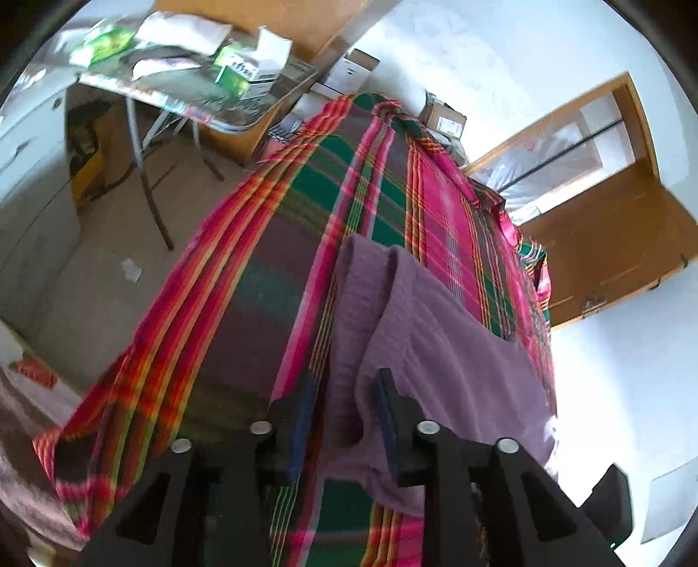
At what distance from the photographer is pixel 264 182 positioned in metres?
0.167

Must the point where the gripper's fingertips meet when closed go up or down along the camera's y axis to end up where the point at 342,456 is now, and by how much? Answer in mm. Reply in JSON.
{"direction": "down", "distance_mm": 40}

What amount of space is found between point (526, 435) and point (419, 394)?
257 millimetres

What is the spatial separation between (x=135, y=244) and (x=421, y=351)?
89.2 centimetres

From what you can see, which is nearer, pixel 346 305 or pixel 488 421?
pixel 346 305

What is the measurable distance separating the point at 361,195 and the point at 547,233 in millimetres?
2014

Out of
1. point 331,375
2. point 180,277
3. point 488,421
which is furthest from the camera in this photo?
point 488,421

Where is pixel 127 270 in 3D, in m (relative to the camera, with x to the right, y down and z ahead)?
(-0.663, -0.109, 0.607)

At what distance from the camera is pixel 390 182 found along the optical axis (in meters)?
0.272

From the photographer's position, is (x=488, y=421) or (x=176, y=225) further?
(x=176, y=225)

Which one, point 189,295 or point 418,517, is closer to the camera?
point 189,295

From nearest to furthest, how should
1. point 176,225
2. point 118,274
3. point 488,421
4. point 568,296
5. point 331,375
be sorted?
1. point 331,375
2. point 488,421
3. point 118,274
4. point 176,225
5. point 568,296

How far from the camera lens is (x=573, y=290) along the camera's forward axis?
115.2 centimetres

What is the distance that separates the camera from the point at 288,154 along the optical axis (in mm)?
200

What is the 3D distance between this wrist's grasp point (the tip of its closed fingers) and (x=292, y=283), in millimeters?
59

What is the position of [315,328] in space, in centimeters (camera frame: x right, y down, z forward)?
(-1.7, 1.2, 14.8)

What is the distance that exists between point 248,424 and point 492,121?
164.6 cm

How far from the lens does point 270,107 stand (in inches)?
15.55

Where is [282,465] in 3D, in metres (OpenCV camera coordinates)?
(-0.019, 0.047, 0.068)

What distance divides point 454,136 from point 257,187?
133.0 centimetres

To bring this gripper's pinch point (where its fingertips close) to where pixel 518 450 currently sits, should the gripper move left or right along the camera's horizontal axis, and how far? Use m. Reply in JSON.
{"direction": "right", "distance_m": 0.054}

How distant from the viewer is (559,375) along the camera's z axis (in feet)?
4.083

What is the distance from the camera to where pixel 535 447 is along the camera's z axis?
0.287 m

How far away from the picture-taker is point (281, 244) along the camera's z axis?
152 mm

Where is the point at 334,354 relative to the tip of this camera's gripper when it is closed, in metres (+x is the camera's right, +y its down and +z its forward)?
(-0.006, -0.010, 0.006)

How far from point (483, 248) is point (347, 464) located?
410mm

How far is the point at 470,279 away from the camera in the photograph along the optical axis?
316mm
